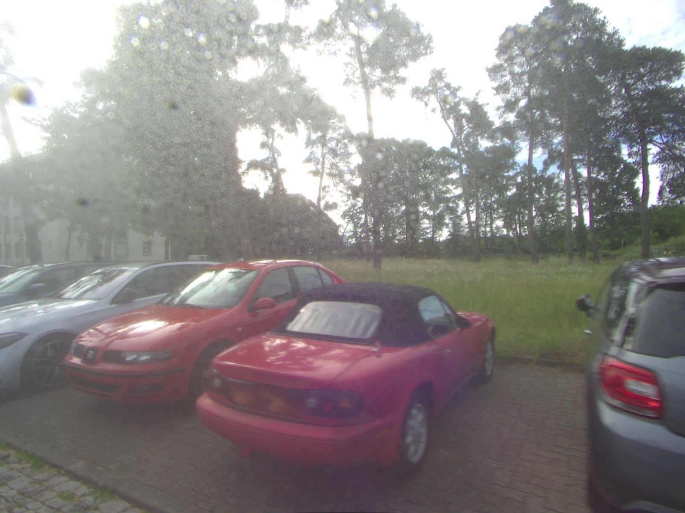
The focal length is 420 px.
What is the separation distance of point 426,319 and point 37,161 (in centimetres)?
3794

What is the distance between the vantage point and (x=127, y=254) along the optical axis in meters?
62.4

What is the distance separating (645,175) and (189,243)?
3879cm

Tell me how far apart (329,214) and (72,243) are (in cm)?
3422

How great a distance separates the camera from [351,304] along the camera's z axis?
3.55 m

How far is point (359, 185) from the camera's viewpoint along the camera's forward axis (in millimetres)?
56500

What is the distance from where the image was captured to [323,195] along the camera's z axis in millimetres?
56468

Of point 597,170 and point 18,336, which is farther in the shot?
point 597,170

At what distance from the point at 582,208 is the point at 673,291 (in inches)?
1900

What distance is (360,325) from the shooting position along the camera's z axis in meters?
4.38

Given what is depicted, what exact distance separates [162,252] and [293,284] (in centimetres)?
6816

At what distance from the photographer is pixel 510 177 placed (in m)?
52.1

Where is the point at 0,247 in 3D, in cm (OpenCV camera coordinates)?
(-5182, -125, 6362)

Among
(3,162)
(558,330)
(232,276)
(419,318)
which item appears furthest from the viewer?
(3,162)

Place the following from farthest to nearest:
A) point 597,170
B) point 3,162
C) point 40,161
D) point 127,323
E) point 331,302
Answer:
point 597,170
point 40,161
point 3,162
point 127,323
point 331,302

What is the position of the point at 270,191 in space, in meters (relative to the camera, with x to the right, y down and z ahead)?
(-2.56, -2.22, 15.01)

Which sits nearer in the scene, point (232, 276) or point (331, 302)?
point (331, 302)

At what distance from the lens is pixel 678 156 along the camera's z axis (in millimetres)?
37054

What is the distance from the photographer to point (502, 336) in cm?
631

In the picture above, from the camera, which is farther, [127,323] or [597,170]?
[597,170]

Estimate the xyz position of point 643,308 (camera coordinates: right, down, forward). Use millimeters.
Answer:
(1712, 285, 2386)

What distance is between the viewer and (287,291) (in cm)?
672

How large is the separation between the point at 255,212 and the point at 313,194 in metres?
42.1
